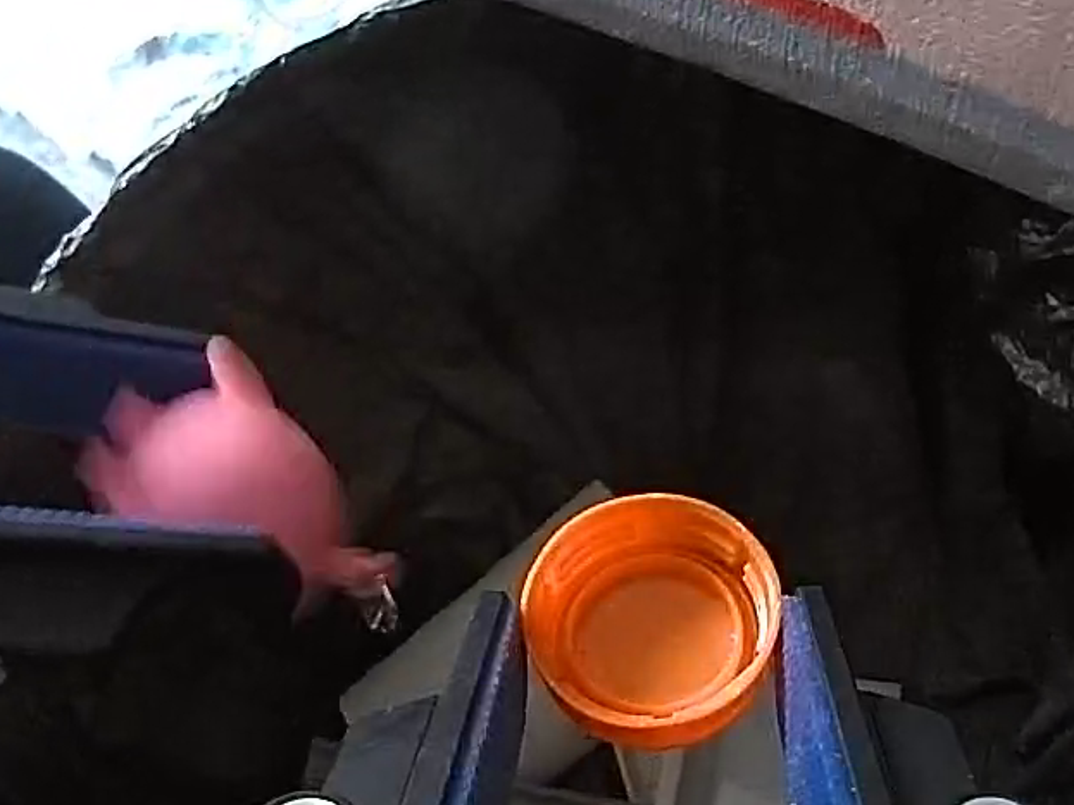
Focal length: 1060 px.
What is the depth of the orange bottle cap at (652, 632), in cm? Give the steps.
Actual size ≈ 3.1 cm
Opposite edges: (639, 495), (665, 753)
Apparent size = √((665 - 639)² + (753 - 495)²) = 259 px
Distance = focal length × actual size / apparent size = 1060 × 3.1 / 259 = 12.7 cm
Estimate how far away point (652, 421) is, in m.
0.266
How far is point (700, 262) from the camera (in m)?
0.226
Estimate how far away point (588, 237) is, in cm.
22.6
